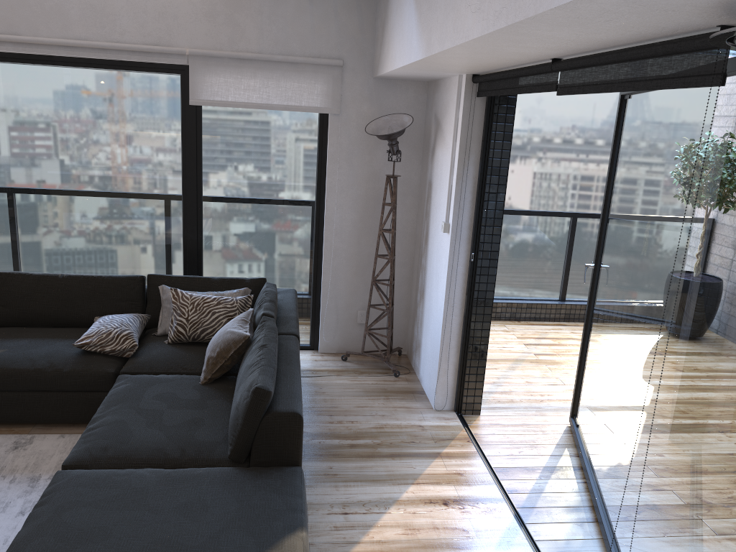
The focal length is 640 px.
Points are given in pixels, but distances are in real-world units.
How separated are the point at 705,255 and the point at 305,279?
3199mm

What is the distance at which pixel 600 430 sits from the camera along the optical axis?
328 centimetres

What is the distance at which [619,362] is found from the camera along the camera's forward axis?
304 centimetres

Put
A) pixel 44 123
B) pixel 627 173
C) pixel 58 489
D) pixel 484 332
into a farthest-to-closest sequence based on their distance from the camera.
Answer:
pixel 44 123 → pixel 484 332 → pixel 627 173 → pixel 58 489

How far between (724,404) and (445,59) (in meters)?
1.78

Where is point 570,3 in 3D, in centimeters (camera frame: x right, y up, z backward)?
(44, 61, -138)

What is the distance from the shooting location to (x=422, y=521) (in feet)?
9.65

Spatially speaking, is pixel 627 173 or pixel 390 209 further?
pixel 390 209

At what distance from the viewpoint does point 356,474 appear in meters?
3.30

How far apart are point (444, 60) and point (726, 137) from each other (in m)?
1.28

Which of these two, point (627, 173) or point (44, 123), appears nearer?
point (627, 173)

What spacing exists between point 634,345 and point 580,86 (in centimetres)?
118

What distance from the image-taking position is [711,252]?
2.03 metres

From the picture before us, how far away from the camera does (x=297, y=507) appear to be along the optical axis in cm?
241

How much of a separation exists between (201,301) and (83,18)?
2023mm

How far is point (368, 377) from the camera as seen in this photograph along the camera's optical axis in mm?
4523

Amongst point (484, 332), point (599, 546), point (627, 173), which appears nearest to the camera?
point (599, 546)

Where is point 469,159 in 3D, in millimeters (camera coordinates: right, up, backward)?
(588, 732, -3683)

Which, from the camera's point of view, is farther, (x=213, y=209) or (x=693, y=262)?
(x=213, y=209)

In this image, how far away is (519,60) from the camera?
8.70ft

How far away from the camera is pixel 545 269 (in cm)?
618

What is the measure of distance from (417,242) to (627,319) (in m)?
1.99

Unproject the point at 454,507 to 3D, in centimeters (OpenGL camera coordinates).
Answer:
(42, -107, -306)
